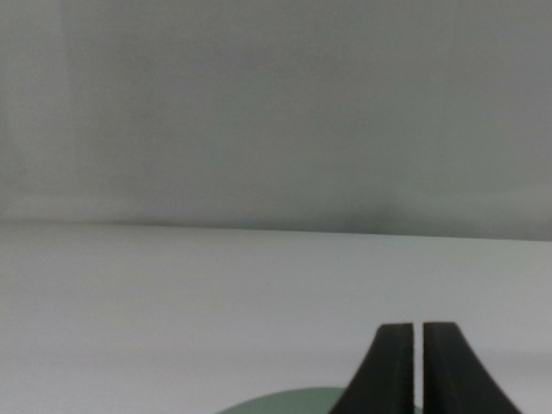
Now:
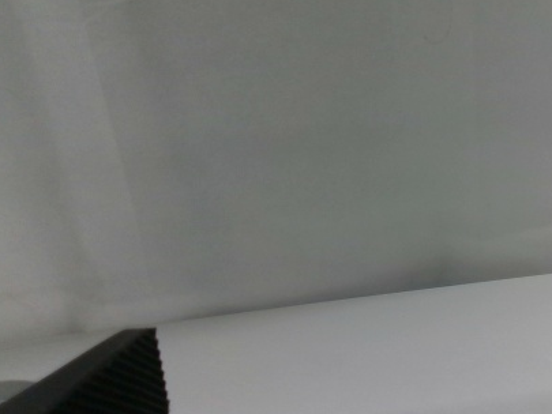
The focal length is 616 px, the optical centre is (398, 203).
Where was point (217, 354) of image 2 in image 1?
[138, 264]
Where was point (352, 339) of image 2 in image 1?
[282, 271]
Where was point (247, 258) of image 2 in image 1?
[185, 171]
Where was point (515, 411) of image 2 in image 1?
hidden
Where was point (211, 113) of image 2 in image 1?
[171, 10]
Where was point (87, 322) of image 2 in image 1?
[2, 209]
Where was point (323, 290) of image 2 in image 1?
[260, 218]
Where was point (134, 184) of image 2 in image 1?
[74, 70]
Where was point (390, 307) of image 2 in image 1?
[326, 245]
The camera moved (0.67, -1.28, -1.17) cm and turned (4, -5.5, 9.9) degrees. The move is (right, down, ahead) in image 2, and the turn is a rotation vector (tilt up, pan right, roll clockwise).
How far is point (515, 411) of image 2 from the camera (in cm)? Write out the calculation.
Match in image 1: hidden, so can't triangulate
Depth by eye ~ 42.5 cm
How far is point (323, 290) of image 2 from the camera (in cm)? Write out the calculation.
Match in image 1: (260, 218)
Lens distortion: small
Without the rotation = (260, 218) rotated by (-4, 5.5, -9.9) degrees = (328, 279)
Parallax in y = 279 - 290 = -11 px
Pixels from centre = 279 - 203 = 76 px
Depth = (focal length * move down - pixels from centre * move ahead) / parallax = (616 * (-1.28) - 76 * (-1.17)) / (-11) = (-788.48 - (-88.92)) / (-11) = -699.56 / (-11) = 63.6 cm
